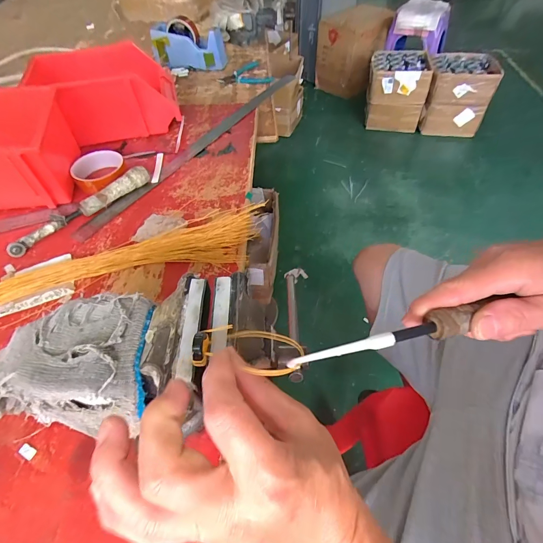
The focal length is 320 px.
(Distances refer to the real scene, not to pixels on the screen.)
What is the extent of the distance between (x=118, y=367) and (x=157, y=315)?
44 millimetres

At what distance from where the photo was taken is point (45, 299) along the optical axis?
405mm

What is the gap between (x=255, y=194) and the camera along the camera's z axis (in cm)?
99.8

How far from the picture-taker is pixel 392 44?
2.052 m

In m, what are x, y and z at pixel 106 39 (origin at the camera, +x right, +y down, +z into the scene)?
(-0.602, -0.847, 1.170)

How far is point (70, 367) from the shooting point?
0.227 m

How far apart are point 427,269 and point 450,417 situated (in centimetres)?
27.9

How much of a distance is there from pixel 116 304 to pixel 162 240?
0.636 ft

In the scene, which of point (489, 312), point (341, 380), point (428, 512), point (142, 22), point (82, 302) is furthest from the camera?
point (142, 22)

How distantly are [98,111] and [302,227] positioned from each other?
1081 millimetres

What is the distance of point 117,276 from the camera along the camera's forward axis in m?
0.422

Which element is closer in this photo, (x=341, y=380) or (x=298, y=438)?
(x=298, y=438)

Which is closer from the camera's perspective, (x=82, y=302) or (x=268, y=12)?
(x=82, y=302)

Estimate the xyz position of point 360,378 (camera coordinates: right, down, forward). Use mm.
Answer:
(305, 365, 1095)

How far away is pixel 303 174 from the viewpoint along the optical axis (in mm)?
1939

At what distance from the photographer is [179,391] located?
163mm

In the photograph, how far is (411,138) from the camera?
6.674 feet

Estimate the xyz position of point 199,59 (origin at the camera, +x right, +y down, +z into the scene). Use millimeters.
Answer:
(-211, -618, 933)

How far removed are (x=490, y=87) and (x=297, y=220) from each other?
1337 mm

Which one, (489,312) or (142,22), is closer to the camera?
(489,312)

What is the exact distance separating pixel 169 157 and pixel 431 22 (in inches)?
89.01

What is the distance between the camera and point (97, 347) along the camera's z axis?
0.231 meters

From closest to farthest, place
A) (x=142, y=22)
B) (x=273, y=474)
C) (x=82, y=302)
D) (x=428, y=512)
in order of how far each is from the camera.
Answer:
(x=273, y=474) < (x=82, y=302) < (x=428, y=512) < (x=142, y=22)
